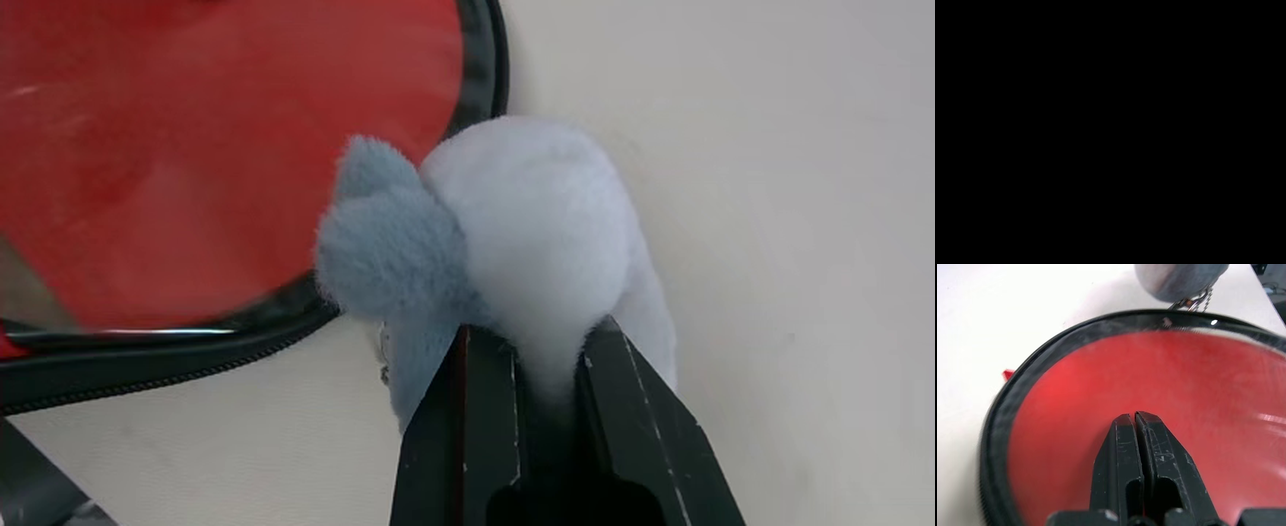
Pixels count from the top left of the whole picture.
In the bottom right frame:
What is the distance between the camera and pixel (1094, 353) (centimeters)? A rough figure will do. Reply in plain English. From the lens, pixel (1094, 353) is about 14 cm away.
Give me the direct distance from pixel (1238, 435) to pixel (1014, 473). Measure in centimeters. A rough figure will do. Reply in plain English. Going straight from pixel (1238, 435) to pixel (1014, 473) covers 11 cm.
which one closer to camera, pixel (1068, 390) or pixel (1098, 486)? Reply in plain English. Comparing pixel (1068, 390) and pixel (1098, 486), the smaller distance from the camera belongs to pixel (1098, 486).
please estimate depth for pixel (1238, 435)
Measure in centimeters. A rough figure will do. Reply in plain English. The estimated depth of pixel (1238, 435) from the camera is 11 cm.
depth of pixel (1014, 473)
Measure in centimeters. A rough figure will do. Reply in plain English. Looking through the camera, pixel (1014, 473) is about 10 cm away.
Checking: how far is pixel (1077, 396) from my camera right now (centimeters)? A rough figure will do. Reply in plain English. From the lens, pixel (1077, 396) is about 12 cm away.
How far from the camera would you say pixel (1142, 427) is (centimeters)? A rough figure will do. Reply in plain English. In this image, the depth of pixel (1142, 427) is roughly 8 cm.
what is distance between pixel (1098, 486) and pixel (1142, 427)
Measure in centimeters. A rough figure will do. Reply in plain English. The vector from pixel (1098, 486) to pixel (1142, 427) has a length of 3 cm.
